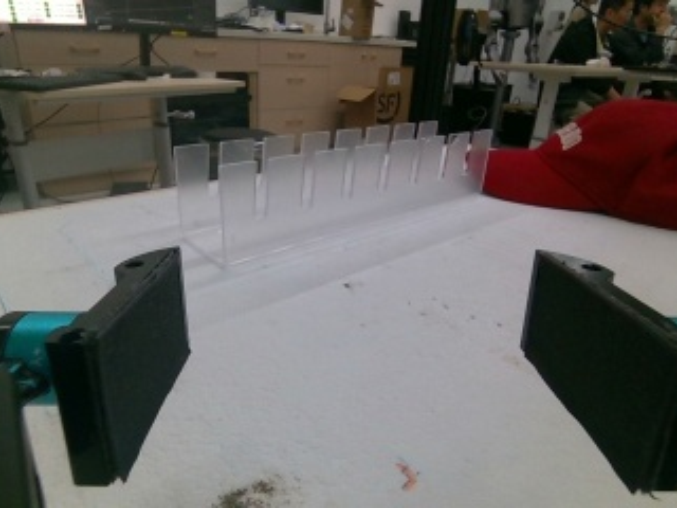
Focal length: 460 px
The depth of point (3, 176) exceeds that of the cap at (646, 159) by 1693 mm.
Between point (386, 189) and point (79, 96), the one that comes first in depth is point (386, 189).
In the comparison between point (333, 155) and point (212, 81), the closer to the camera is point (333, 155).
